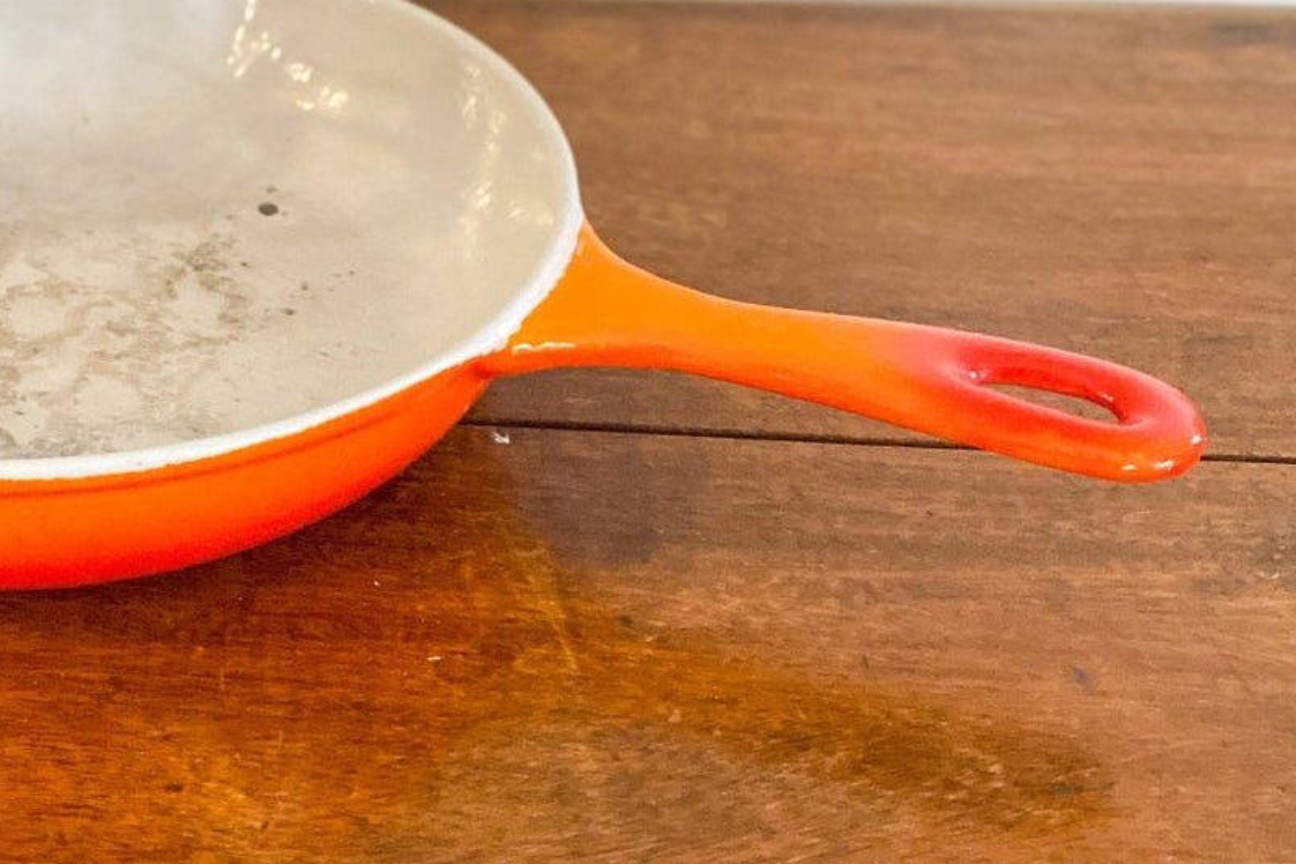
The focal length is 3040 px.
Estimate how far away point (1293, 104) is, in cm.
90.2
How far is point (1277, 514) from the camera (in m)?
0.715
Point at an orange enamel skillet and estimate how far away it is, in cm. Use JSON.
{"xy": [106, 265], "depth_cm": 78.1}
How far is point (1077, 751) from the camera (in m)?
0.644
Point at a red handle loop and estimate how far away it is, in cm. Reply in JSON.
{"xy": [863, 367], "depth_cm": 67.8}
